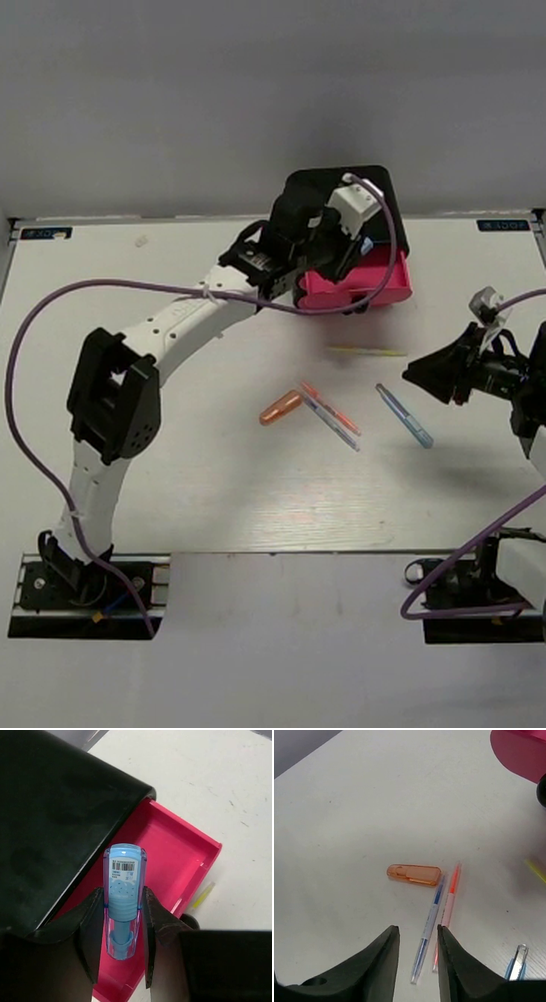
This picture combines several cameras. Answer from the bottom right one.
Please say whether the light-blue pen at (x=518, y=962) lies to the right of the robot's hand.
yes
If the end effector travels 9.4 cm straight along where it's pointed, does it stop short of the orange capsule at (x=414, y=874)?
yes
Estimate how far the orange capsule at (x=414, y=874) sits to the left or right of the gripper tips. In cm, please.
1.6 cm to the left
